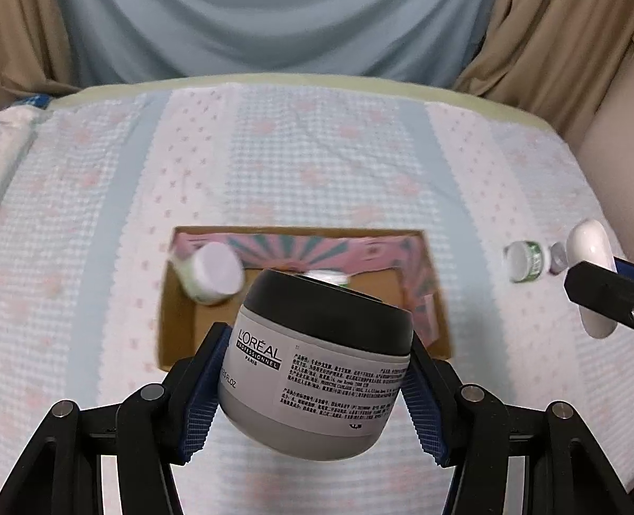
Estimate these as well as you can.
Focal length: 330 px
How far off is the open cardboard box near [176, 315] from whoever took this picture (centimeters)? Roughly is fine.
35 cm

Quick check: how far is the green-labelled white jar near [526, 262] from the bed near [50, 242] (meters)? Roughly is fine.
0.79 m

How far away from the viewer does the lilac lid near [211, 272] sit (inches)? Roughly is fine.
15 in

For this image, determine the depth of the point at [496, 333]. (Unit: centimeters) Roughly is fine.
42 cm

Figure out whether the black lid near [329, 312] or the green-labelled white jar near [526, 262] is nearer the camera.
the black lid

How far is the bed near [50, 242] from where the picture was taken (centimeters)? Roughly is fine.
40 cm

